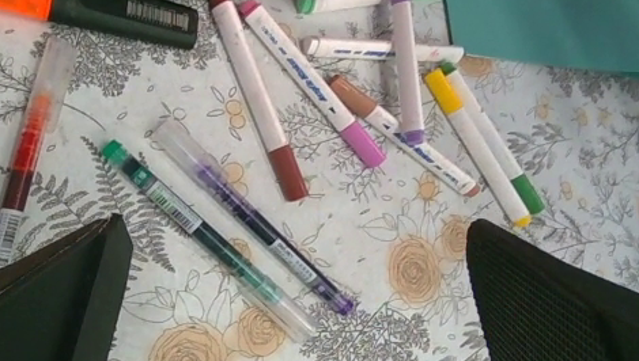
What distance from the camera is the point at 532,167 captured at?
43.1cm

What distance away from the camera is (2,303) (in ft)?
0.29

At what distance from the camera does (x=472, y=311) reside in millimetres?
375

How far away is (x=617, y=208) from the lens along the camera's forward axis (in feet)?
1.55

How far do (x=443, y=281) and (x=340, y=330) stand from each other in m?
0.08

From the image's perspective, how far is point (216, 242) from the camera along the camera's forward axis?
291mm

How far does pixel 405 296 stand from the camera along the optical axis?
35.2 centimetres

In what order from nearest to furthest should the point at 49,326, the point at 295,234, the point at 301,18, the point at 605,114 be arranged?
the point at 49,326
the point at 295,234
the point at 301,18
the point at 605,114

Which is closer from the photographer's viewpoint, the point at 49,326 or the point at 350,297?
the point at 49,326

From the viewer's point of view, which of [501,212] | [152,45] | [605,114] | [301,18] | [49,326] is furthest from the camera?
[605,114]

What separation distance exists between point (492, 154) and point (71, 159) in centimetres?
26.6

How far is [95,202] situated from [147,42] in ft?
0.28

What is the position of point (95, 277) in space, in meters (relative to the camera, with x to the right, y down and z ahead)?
(-0.048, 0.021, 0.125)

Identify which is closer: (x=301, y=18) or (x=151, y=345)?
(x=151, y=345)

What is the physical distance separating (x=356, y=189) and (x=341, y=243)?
0.113ft

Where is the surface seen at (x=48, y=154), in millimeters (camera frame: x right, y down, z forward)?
(-126, -12, 267)

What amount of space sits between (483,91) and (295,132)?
0.16 metres

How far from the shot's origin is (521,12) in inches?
17.80

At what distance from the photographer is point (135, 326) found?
272 mm

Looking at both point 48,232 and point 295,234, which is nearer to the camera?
point 48,232

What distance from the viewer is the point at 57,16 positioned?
26.9 centimetres

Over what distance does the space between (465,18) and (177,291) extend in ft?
0.92

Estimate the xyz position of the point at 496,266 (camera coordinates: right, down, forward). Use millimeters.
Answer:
(37, 18, 126)
